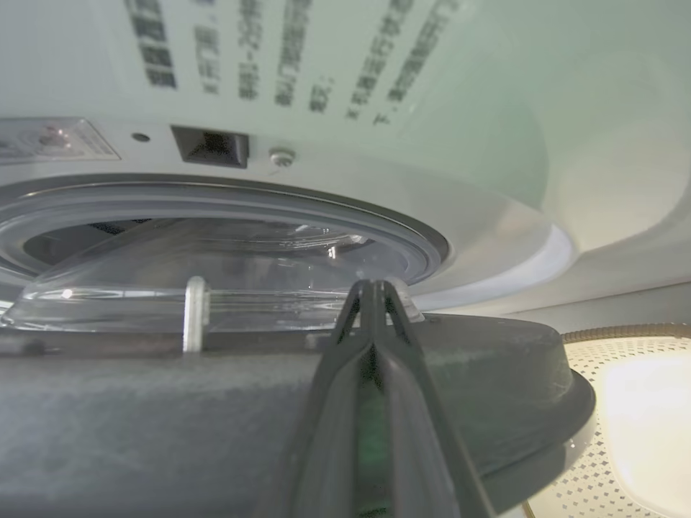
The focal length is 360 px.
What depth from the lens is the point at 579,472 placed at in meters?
0.407

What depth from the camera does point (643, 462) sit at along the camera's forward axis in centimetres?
37.3

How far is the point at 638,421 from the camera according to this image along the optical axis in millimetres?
382

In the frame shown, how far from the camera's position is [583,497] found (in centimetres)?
39.9

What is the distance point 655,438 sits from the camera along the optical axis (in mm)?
364

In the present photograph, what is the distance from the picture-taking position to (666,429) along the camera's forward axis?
13.94 inches

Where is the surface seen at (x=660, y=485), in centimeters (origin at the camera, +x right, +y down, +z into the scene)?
(33.9, 24.4, 35.0)

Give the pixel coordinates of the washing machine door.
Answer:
(79, 410)

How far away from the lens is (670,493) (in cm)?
33.8

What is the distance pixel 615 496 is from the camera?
39.0 cm
